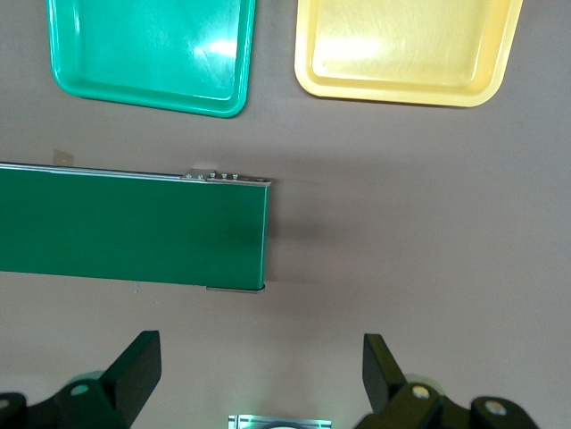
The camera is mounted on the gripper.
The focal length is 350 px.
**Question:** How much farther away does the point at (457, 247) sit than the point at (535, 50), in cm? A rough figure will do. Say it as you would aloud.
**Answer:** Nine centimetres.

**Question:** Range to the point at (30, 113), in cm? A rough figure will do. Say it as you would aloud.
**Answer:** Forty-eight centimetres.

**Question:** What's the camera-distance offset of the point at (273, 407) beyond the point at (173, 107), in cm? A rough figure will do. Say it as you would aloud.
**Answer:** Twenty centimetres.

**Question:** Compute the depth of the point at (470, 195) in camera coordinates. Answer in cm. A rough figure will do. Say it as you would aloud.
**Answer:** Fifty-one centimetres.

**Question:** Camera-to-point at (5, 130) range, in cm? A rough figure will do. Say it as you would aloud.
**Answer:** Forty-nine centimetres.

